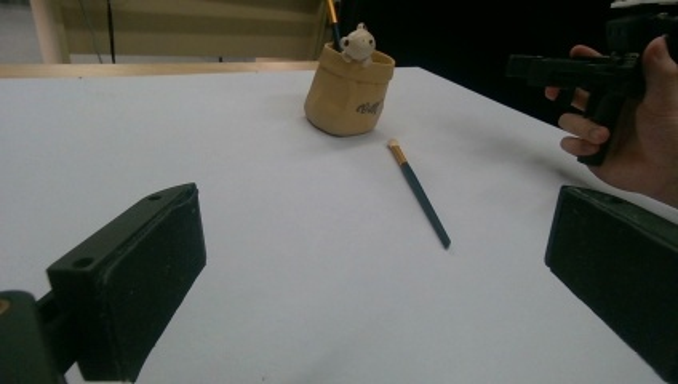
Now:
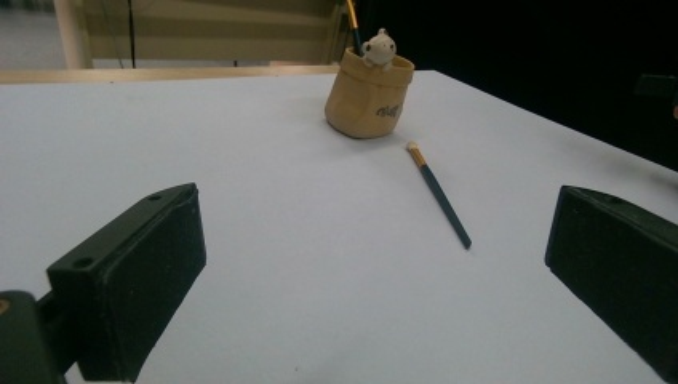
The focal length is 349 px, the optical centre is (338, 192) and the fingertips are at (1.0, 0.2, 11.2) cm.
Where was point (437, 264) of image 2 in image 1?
[416, 265]
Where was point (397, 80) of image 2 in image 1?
[377, 76]
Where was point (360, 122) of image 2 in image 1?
[340, 119]
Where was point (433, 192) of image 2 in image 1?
[414, 191]
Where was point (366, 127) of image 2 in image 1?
[347, 124]
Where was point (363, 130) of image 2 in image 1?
[343, 127]
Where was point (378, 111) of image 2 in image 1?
[358, 107]
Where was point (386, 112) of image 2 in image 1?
[366, 109]
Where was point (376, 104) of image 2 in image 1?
[356, 101]
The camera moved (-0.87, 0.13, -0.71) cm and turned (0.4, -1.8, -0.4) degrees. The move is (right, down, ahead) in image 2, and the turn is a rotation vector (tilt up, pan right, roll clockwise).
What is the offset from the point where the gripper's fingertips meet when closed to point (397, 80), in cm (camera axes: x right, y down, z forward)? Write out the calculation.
Same point in image 1: (377, 76)
Lens distortion: small
Without the rotation = (377, 76) rotated by (-0.4, 1.8, 0.4) degrees = (389, 79)
Disparity in x = 389 - 397 = -8 px, too small to triangulate
Depth by eye ≈ 34.3 cm
Right of the camera = (x - centre x) * depth / focal length = (397 - 338) * 34.3 / 349 = 5.8 cm
Down from the camera = (y - centre y) * depth / focal length = (80 - 192) * 34.3 / 349 = -11.0 cm
Offset = (right, down, depth) - fingertips = (5.8, -11.0, 34.3) - (1.0, 0.2, 11.2) = (4.8, -11.2, 23.1) cm
Between the fingers? no
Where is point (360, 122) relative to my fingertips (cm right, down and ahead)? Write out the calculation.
Same point in image 1: (340, 119)
Lens distortion: small
Without the rotation = (340, 119) rotated by (-0.4, 1.8, 0.4) degrees = (351, 122)
Disparity in x = 351 - 360 = -9 px, too small to triangulate
Depth by eye ≈ 35.1 cm
Right of the camera = (x - centre x) * depth / focal length = (360 - 338) * 35.1 / 349 = 2.2 cm
Down from the camera = (y - centre y) * depth / focal length = (122 - 192) * 35.1 / 349 = -7.0 cm
Offset = (right, down, depth) - fingertips = (2.2, -7.0, 35.1) - (1.0, 0.2, 11.2) = (1.2, -7.2, 23.9) cm
Between the fingers? no
